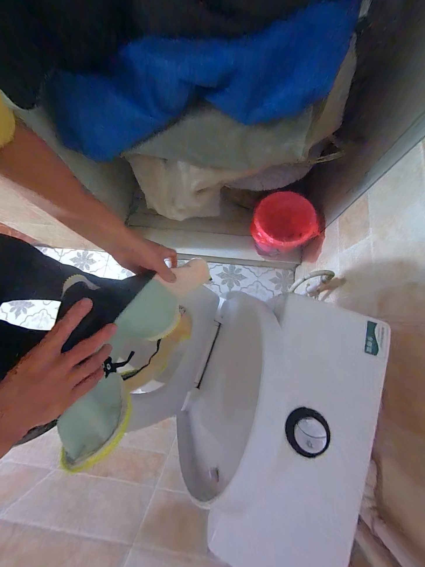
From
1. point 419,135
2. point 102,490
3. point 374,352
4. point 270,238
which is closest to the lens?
point 374,352

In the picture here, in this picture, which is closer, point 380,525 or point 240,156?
point 380,525

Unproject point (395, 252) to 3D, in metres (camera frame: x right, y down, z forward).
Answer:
(0.422, -0.070, 0.452)

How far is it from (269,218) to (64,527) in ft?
3.65

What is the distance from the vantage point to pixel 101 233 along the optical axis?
11.89 inches

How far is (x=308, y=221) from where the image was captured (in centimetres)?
83.0

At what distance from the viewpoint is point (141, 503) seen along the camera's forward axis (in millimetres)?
492

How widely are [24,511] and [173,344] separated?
45.8 centimetres

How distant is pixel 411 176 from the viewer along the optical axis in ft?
1.42

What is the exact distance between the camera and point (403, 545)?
34.0cm

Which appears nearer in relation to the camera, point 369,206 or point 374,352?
point 374,352

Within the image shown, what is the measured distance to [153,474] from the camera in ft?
1.92

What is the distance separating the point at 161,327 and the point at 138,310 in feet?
0.20

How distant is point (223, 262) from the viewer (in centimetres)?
109.7

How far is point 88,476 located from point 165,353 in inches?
16.14

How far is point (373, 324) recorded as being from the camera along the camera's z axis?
284mm

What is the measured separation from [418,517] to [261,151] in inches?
33.63

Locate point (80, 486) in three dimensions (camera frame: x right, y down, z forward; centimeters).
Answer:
(-34.1, 52.4, 50.6)

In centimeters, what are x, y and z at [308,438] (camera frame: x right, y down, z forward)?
(12.2, 19.6, 24.8)

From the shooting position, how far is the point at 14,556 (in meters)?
0.35

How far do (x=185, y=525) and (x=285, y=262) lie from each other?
38.23 inches

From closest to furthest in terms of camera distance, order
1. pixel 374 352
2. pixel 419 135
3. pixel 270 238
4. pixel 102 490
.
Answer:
1. pixel 374 352
2. pixel 419 135
3. pixel 102 490
4. pixel 270 238
